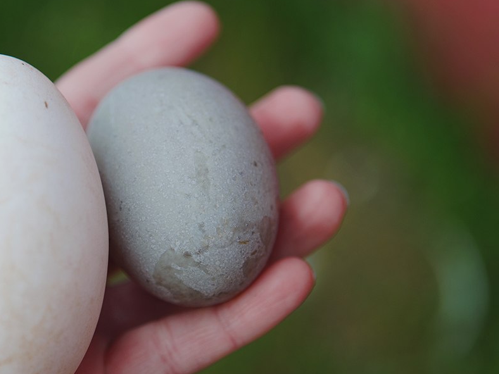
Question: How wide is the speckled grey egg at <185, 186> from the gripper's point of view (cm)?
Answer: 4 centimeters.

Question: Quick one: depth of the speckled grey egg at <185, 186> (cm)?
Answer: 24 centimeters.

